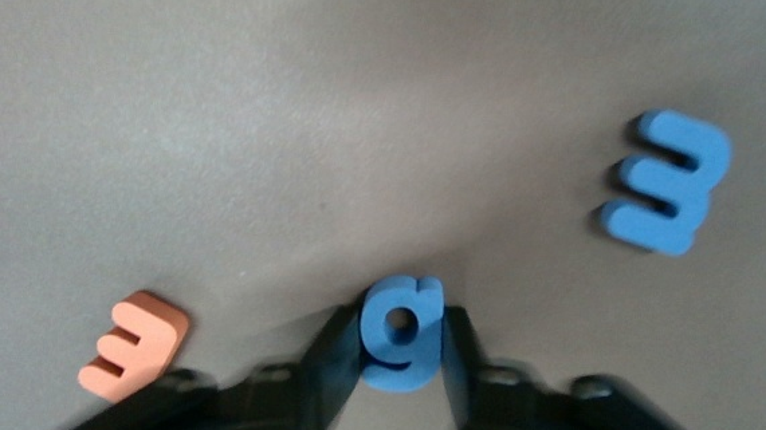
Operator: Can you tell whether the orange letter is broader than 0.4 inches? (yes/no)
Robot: yes
